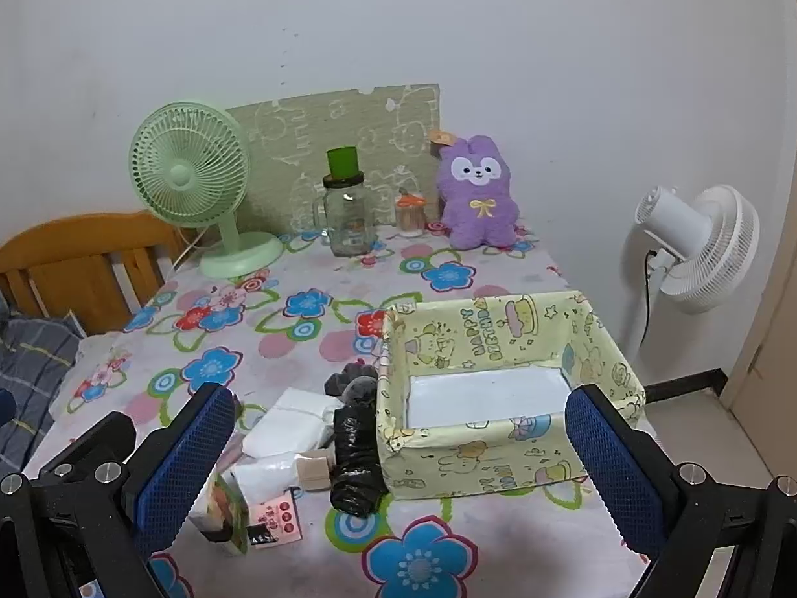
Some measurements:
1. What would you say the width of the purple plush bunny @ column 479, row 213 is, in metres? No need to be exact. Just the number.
0.12
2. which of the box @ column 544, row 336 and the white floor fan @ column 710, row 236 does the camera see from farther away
white floor fan
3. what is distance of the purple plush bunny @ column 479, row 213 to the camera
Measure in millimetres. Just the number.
670
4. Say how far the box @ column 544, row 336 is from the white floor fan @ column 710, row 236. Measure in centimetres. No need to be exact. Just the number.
54
